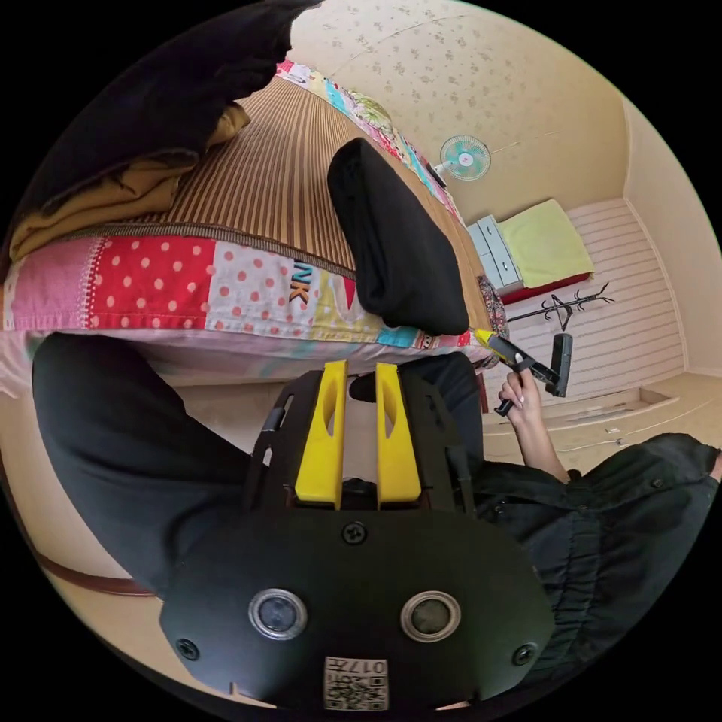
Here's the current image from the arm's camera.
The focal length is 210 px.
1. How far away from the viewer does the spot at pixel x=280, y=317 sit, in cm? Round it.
Roughly 30 cm from the viewpoint.
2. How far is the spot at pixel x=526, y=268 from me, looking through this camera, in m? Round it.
It's about 2.24 m away.
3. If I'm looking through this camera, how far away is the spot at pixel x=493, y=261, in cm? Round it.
Roughly 242 cm.
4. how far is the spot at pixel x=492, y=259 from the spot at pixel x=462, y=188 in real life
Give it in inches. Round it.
My estimate is 42 in.
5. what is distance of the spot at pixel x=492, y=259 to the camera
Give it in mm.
2424 mm or so.
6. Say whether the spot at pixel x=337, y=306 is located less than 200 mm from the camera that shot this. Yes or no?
No
